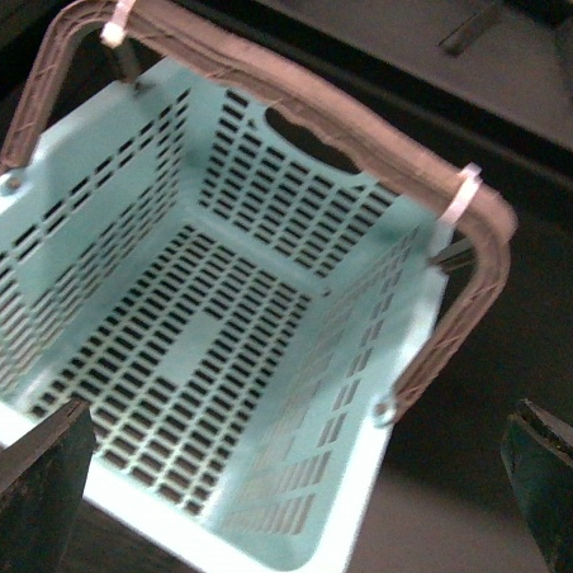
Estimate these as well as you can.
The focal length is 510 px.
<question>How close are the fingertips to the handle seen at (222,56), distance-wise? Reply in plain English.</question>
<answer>Something like 0.227 meters.</answer>
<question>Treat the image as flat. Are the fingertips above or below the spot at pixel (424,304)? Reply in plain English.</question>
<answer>In the image, the fingertips are below the spot at pixel (424,304).</answer>
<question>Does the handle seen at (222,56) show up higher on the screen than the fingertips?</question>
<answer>Yes.</answer>
